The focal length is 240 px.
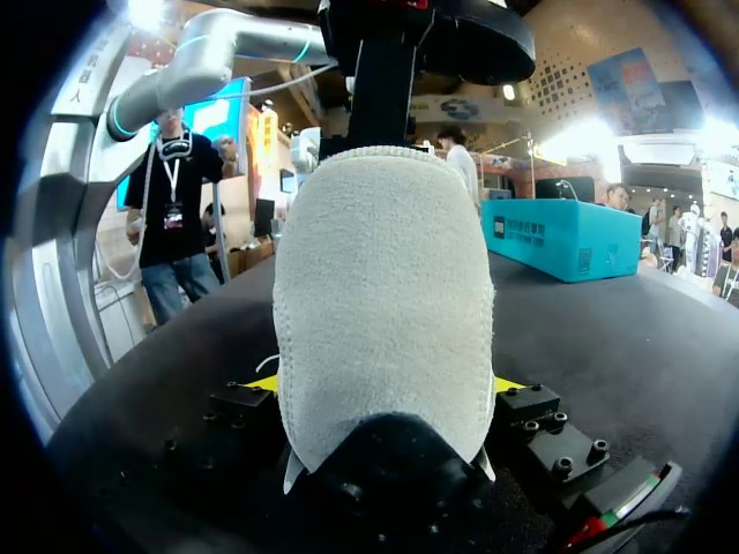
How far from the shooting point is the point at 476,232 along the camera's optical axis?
0.213 feet

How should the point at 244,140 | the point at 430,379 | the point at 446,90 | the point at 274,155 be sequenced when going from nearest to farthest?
the point at 430,379, the point at 244,140, the point at 274,155, the point at 446,90

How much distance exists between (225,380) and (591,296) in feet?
1.516

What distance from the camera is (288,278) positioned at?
0.061 meters

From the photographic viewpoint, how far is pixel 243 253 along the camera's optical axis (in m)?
1.655

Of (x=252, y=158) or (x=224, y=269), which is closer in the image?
(x=224, y=269)

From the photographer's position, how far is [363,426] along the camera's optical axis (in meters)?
0.052

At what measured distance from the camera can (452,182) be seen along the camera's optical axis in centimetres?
6.4

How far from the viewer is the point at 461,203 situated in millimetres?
64

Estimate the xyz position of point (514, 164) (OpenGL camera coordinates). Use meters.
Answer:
(3.304, 3.076, -5.071)

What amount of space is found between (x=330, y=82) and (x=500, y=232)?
6886 millimetres

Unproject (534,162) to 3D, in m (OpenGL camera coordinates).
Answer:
(3.725, 3.067, -4.718)

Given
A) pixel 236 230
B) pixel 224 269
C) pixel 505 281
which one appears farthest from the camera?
pixel 236 230

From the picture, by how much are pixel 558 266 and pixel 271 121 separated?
5581mm

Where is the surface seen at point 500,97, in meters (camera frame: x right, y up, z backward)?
(2.946, 4.797, -4.346)

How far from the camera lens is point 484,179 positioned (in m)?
5.779

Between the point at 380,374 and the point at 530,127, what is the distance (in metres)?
6.875

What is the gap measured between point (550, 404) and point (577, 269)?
14.91 inches

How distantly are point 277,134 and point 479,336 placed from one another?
582.4cm

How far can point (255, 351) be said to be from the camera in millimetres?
200

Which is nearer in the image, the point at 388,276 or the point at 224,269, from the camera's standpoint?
the point at 388,276

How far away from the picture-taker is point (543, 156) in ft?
14.641

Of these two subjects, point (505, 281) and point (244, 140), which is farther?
point (244, 140)
